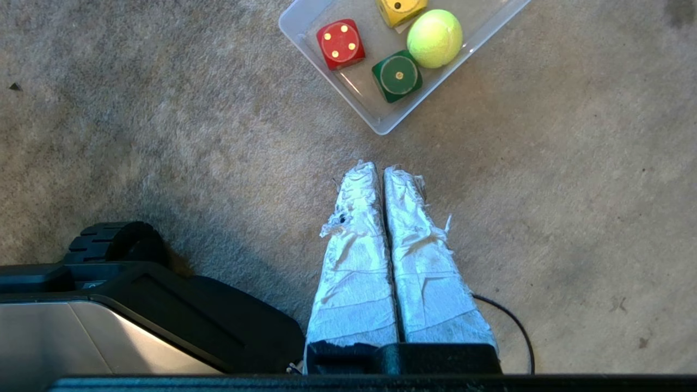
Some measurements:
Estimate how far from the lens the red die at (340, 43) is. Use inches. 16.3 inches
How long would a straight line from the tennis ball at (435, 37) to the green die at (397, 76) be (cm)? 5.9 centimeters
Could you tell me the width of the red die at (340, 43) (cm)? 4.9 centimeters
